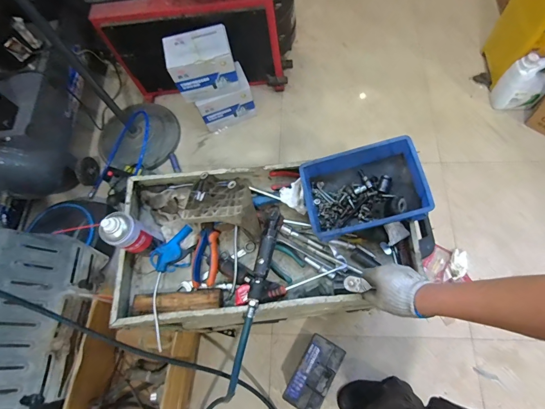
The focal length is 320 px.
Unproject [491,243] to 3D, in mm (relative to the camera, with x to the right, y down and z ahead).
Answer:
(978, 174, 1368)

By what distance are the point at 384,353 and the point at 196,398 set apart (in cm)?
75.9

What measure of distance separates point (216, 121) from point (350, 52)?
933mm

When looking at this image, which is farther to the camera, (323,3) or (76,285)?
(323,3)

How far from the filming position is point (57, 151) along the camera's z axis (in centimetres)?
147.4

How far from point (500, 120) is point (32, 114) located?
2117 millimetres

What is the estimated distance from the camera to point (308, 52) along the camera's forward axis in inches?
74.38

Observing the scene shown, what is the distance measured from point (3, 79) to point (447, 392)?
2091mm

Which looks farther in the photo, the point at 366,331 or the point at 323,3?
the point at 323,3

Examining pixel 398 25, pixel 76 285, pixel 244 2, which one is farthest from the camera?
pixel 398 25

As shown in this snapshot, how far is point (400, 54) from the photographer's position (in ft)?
5.890

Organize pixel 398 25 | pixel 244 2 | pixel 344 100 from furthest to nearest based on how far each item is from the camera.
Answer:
pixel 398 25 → pixel 344 100 → pixel 244 2

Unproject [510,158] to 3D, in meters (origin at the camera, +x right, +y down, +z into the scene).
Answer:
(1.163, -0.222, 1.488)

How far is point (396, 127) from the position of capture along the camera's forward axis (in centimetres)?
162.3

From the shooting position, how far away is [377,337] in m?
1.269

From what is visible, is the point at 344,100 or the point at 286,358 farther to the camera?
the point at 344,100

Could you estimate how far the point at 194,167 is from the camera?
1.679 meters

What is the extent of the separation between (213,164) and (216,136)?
0.584ft

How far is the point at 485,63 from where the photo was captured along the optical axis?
171.9 cm

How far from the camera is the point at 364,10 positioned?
2.108 m

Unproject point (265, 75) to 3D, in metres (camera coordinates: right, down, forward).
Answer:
(-0.033, -0.698, 1.741)

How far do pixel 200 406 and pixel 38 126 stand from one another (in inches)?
50.09

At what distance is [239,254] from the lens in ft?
2.447
